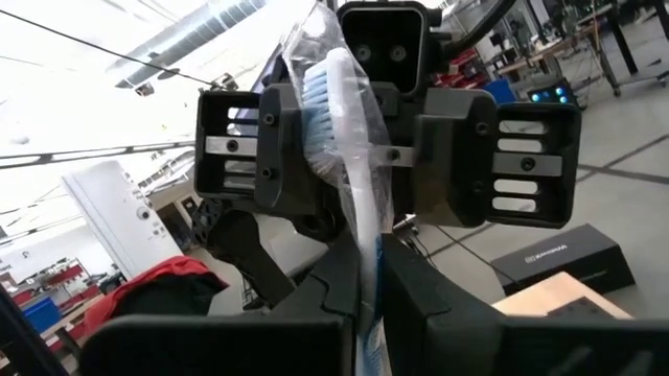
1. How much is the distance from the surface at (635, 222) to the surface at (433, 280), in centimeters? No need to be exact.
Approx. 252 cm.
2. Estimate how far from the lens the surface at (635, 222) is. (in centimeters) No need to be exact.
Approx. 192 cm.
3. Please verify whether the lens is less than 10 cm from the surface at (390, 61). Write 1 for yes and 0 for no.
0
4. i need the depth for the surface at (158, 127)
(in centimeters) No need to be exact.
Approx. 443 cm.
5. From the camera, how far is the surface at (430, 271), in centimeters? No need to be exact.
Approx. 8 cm.
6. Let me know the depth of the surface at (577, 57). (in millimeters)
Approx. 4818 mm.
